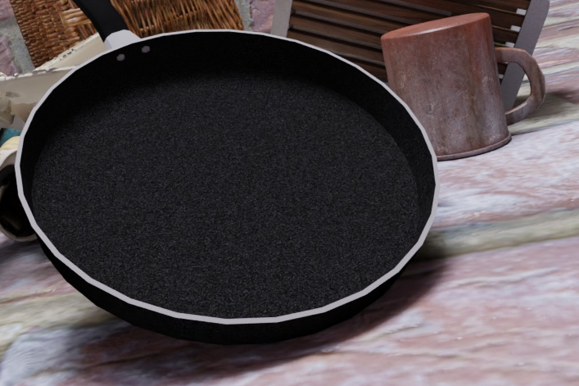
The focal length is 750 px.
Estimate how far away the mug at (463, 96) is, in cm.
61.8
